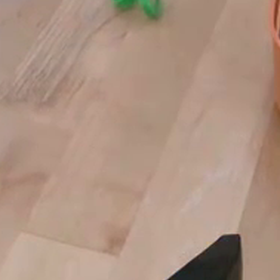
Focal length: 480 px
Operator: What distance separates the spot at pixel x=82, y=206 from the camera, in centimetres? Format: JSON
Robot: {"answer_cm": 23.2}
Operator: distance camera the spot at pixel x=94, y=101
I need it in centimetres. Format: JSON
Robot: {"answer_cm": 26.7}
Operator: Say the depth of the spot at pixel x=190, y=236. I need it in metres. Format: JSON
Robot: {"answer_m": 0.215}
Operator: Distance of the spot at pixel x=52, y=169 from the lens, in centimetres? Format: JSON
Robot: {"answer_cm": 24.6}
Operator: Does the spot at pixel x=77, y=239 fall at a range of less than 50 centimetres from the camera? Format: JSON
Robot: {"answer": true}
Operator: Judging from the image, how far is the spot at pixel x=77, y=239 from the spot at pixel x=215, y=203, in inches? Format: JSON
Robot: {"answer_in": 2.5}
